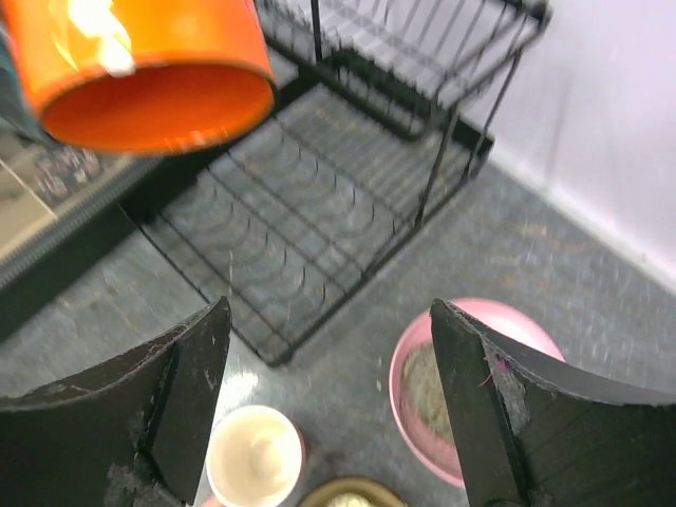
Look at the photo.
**Question:** Which half of the photo would you search to find the orange mug @ (180, 76), right or left?
**Answer:** left

**Question:** Which direction, left or right, would you tug the orange mug @ (180, 76) to get it nearer the middle of the image?
**Answer:** right

